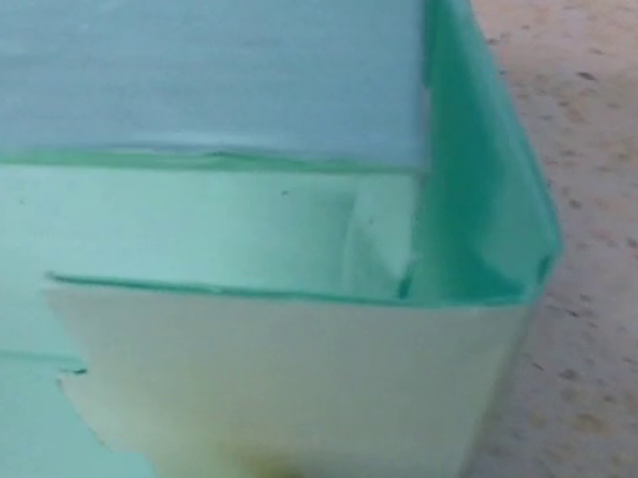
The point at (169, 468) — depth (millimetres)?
90 mm.

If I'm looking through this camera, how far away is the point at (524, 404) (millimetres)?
153 mm.

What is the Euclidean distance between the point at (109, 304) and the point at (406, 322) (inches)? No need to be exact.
1 in.

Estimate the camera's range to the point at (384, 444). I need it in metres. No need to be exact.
0.08 m.

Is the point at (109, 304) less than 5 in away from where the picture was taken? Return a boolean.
True

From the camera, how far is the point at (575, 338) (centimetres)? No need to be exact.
16 cm.

